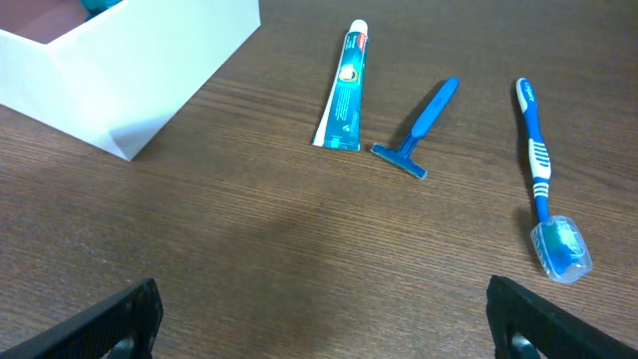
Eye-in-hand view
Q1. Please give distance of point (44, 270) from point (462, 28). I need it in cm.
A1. 41.2 centimeters

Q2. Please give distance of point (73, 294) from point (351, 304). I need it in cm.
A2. 15.6 centimeters

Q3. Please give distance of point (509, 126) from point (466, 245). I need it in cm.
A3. 12.4 centimeters

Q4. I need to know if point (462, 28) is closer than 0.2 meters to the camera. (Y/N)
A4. N

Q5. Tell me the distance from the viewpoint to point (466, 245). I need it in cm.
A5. 20.8 centimeters

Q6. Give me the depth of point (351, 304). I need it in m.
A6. 0.184 meters

